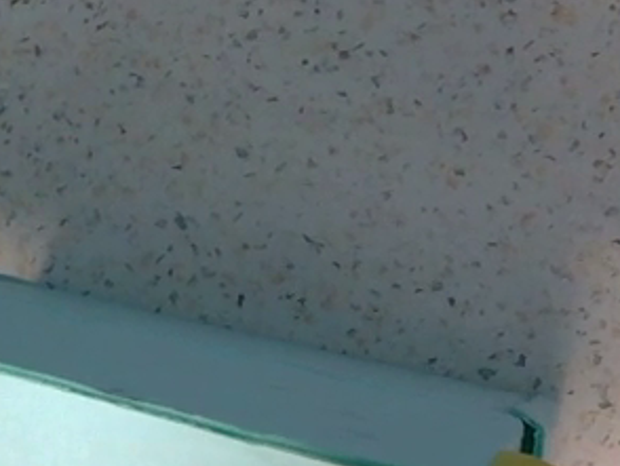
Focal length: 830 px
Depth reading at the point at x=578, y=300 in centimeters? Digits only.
21.1
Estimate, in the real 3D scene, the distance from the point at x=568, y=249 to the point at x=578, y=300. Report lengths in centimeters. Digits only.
1.4
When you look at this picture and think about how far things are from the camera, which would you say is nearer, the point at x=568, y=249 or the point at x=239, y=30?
point at x=568, y=249
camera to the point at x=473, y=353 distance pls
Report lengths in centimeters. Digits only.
21.8
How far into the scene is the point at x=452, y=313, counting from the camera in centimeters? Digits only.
22.1
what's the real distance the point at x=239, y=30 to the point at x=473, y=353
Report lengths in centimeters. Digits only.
11.6
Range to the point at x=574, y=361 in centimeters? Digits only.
21.0
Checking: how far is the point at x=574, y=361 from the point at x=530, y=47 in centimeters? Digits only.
8.7
